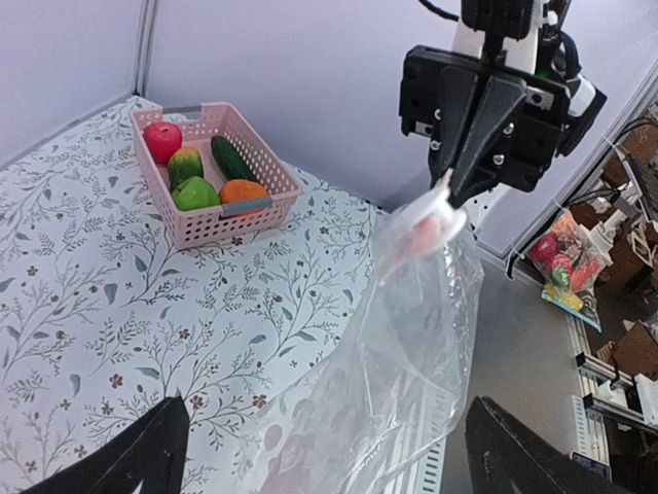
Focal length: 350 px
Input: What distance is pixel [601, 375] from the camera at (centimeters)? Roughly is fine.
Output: 62cm
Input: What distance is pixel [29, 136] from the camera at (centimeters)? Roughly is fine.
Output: 49cm
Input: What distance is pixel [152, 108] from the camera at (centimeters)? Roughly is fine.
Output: 56cm
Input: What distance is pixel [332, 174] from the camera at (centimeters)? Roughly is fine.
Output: 79cm
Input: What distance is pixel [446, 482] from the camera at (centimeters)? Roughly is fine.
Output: 37cm
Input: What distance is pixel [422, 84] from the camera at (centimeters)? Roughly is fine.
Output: 18cm
